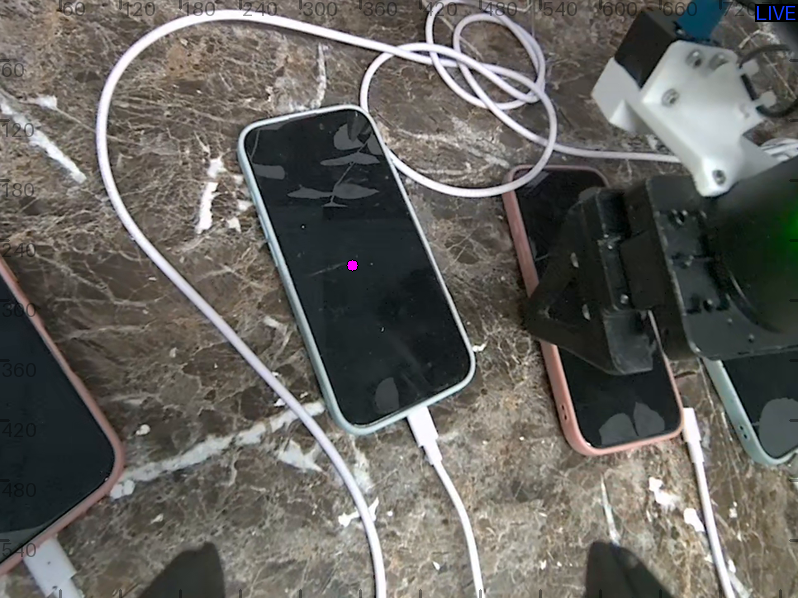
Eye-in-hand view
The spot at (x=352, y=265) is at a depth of 267 millimeters.
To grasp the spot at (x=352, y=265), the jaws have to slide left.
